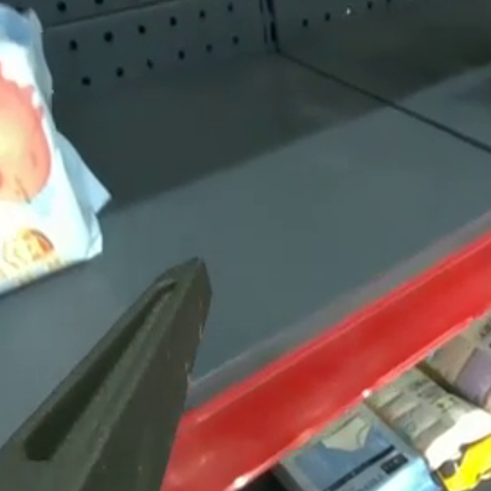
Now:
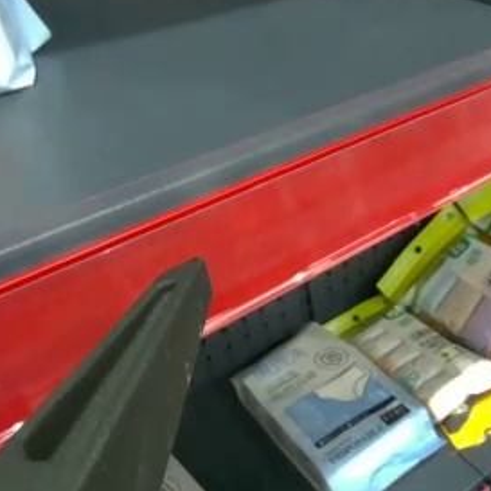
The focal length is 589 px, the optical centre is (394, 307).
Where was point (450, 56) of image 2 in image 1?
[441, 225]
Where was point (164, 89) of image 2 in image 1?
[210, 260]
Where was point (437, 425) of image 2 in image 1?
[434, 472]
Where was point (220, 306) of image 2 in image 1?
[261, 457]
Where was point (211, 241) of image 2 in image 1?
[255, 412]
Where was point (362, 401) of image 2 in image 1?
[364, 451]
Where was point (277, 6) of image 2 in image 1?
[295, 150]
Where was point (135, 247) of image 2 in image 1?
[201, 426]
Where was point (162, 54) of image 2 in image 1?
[203, 214]
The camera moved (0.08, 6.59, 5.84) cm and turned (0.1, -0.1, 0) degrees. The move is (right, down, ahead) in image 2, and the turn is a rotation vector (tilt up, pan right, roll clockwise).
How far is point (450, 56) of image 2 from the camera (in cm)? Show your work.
In image 1: (441, 225)
Lens distortion: small
Without the rotation = (441, 225) rotated by (-0.1, 0.1, 0) degrees = (442, 226)
Parallax in y = 226 - 56 = 170 px
Pixels from centre = 226 - 307 = -81 px
Depth = (focal length · move down - pixels from centre · move ahead) / parallax = (589 · 6.59 - (-81) · 5.84) / 170 = (3881.51 - (-473.04)) / 170 = 4354.55 / 170 = 25.6 cm
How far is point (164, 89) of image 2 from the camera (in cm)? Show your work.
In image 1: (210, 260)
Lens distortion: small
Without the rotation = (210, 260) rotated by (-0.1, 0.1, 0) degrees = (211, 261)
Parallax in y = 261 - 89 = 172 px
Pixels from centre = 261 - 307 = -46 px
Depth = (focal length · move down - pixels from centre · move ahead) / parallax = (589 · 6.59 - (-46) · 5.84) / 172 = (3881.51 - (-268.64)) / 172 = 4150.15 / 172 = 24.1 cm
